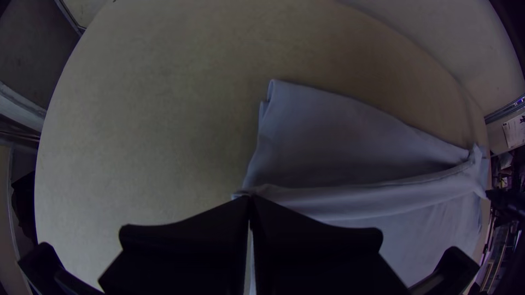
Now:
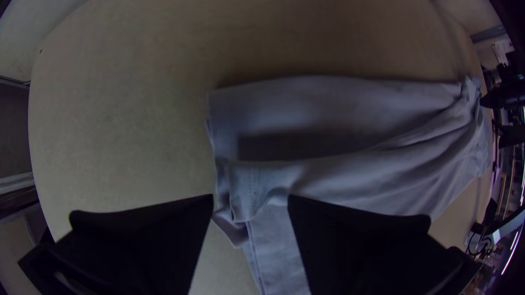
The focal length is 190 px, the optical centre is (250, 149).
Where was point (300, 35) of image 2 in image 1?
[348, 73]
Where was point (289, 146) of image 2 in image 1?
[326, 151]
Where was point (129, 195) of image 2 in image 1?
[154, 147]
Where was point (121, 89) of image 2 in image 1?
[191, 55]
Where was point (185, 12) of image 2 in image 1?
[264, 24]
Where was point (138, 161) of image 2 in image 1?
[181, 117]
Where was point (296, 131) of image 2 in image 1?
[334, 140]
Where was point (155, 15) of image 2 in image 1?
[239, 15]
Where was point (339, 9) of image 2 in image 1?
[380, 63]
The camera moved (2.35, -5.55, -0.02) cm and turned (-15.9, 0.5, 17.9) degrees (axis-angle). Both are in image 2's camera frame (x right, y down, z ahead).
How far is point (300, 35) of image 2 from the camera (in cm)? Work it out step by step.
In image 1: (348, 73)
Lens distortion: too large to triangulate
Depth by eye: about 14.5 cm
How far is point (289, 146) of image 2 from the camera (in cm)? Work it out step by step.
In image 1: (326, 151)
Lens distortion: small
Without the rotation = (326, 151) rotated by (15.9, -0.5, -17.9) degrees = (316, 73)
Parallax in y = 73 - 146 = -73 px
Pixels from centre = 73 - 149 = -76 px
Depth = (focal length * move down - pixels from centre * move ahead) / parallax = (190 * (-5.55) - (-76) * (-0.02)) / (-73) = (-1054.5 - 1.52) / (-73) = -1056.02 / (-73) = 14.5 cm
